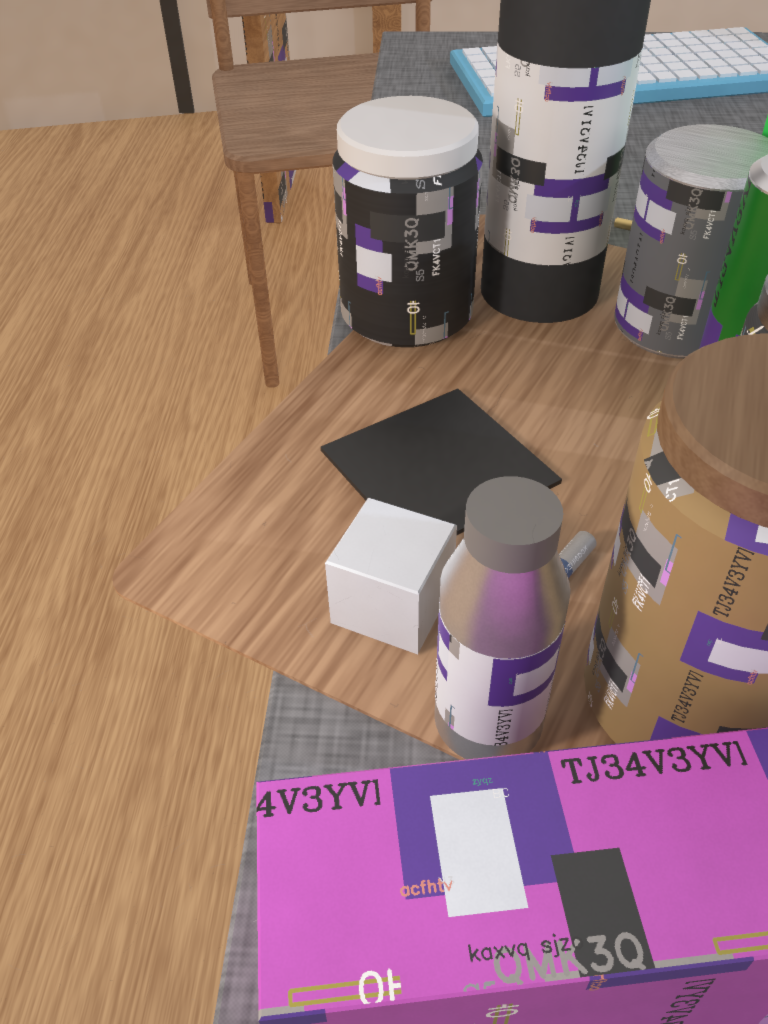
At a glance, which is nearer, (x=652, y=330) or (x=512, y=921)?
(x=512, y=921)

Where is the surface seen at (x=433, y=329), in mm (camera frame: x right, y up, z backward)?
(29, 107, -530)

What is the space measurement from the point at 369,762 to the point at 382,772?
0.270 feet

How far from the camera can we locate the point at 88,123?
267.0 centimetres

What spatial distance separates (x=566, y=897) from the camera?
0.808 ft

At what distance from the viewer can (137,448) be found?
1.644 meters

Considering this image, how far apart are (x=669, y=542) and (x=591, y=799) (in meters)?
0.080

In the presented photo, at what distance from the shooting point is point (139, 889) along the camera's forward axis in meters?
1.082

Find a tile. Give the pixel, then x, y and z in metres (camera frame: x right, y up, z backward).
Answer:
(434,457), at (0.026, 0.028, -0.469)

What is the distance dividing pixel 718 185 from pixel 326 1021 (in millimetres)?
412

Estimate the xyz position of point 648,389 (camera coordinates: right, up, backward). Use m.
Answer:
(0.150, 0.069, -0.511)

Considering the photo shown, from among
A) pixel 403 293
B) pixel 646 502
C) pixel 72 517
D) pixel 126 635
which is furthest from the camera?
pixel 72 517

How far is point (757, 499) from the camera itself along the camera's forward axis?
242 millimetres

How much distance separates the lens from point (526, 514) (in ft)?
0.912

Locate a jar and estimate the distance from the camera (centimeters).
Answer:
[407, 218], 47.7 centimeters

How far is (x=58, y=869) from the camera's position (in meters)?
1.101

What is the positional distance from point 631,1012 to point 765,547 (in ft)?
0.452

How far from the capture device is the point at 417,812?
0.866 feet

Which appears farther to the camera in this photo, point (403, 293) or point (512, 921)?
point (403, 293)
